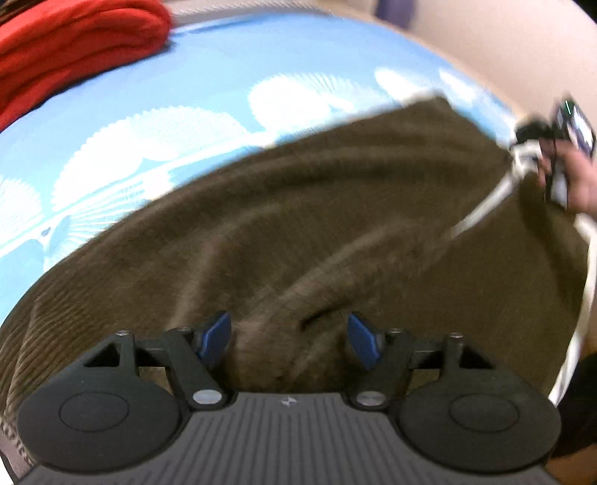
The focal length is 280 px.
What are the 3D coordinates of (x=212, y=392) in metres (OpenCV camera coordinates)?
(-0.020, 0.036, 0.061)

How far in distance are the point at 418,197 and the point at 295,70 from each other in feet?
1.199

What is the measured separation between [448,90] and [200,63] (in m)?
0.603

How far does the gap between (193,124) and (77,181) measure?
176 millimetres

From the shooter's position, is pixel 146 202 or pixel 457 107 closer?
pixel 146 202

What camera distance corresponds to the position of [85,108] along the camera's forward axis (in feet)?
1.155

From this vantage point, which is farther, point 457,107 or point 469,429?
point 457,107

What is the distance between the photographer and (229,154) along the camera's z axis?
0.308m

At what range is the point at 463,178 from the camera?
316 millimetres

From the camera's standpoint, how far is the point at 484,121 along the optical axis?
0.496m

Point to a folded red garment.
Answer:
(75,49)

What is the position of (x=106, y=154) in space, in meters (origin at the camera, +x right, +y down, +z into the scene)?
(-0.247, -0.125, 0.292)

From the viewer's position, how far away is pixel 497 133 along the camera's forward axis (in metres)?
0.480

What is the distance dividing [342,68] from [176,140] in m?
0.402

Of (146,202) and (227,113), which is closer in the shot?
(146,202)

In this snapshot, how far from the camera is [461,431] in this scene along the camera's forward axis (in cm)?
4.2

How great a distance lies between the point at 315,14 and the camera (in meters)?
0.815

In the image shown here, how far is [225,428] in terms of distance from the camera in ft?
0.161
